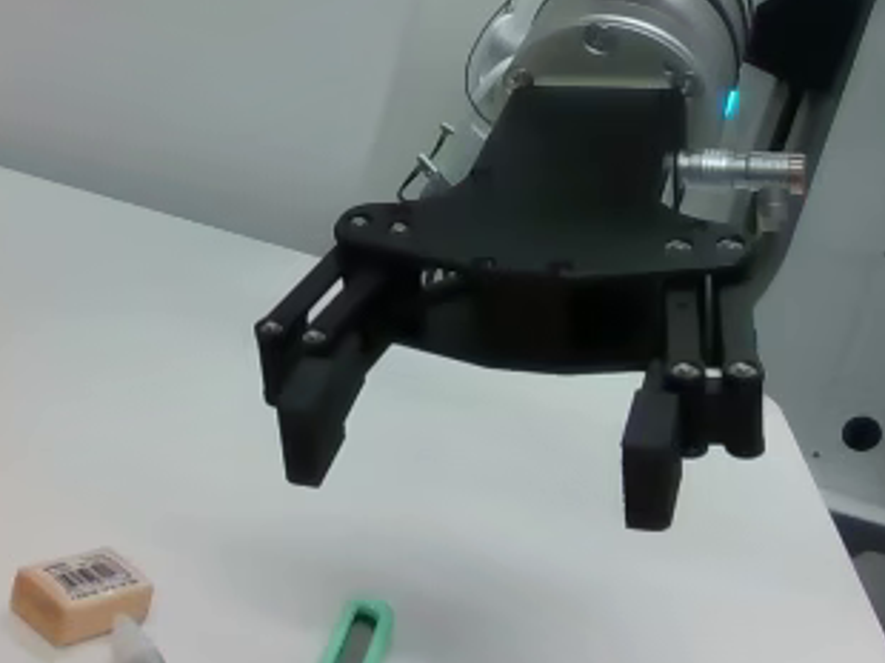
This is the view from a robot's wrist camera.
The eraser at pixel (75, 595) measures 2 centimetres across.
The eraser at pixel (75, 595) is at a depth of 46 centimetres.
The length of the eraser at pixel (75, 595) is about 4 centimetres.
